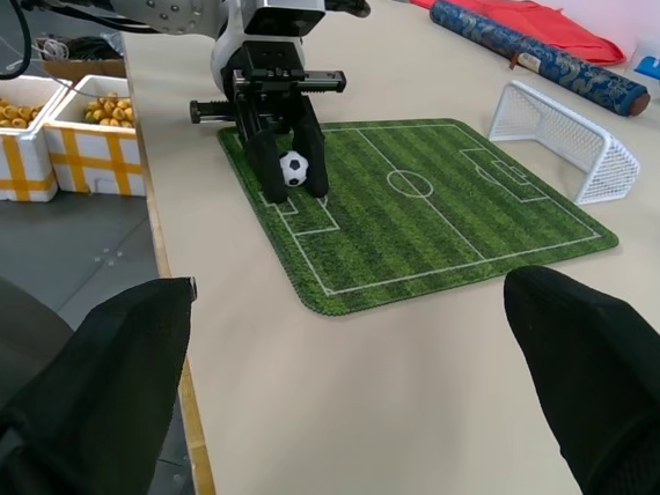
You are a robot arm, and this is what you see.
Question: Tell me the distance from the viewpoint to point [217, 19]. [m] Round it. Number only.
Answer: 0.33

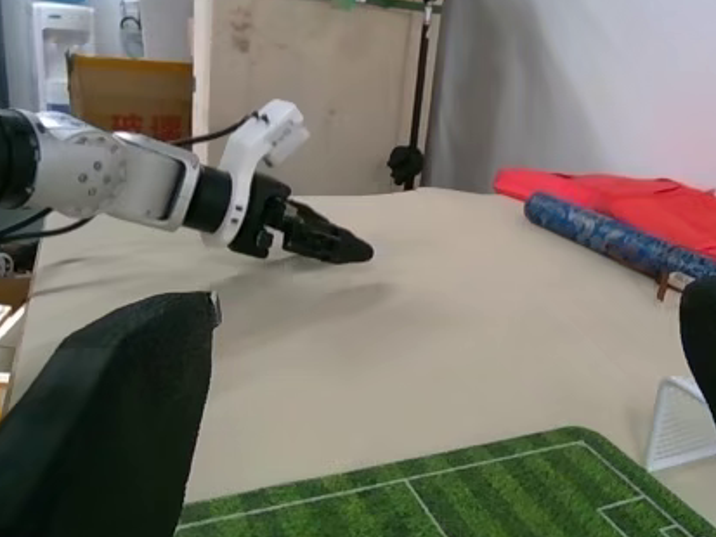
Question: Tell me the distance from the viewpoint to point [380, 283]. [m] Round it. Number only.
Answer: 0.54

